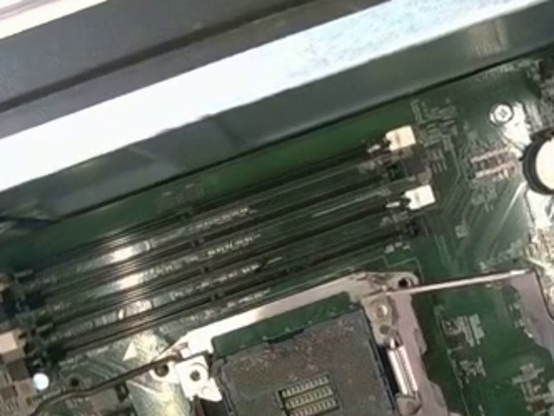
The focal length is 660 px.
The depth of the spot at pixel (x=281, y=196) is 24 cm.
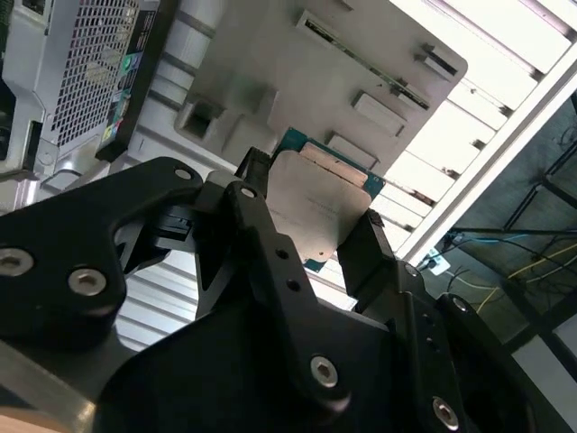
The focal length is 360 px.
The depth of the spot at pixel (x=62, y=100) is 22 cm.
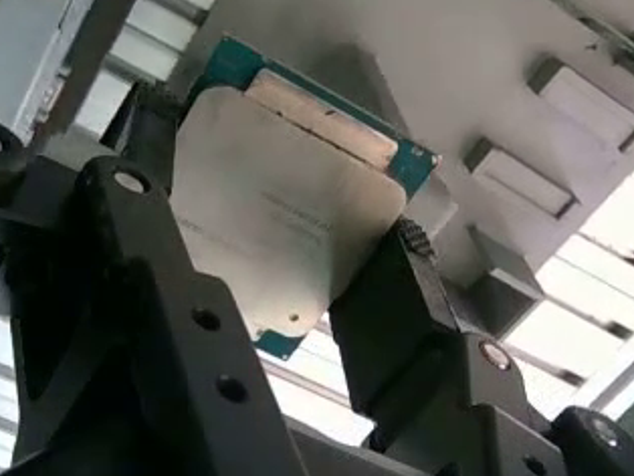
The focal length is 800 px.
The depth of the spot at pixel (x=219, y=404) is 8 cm.
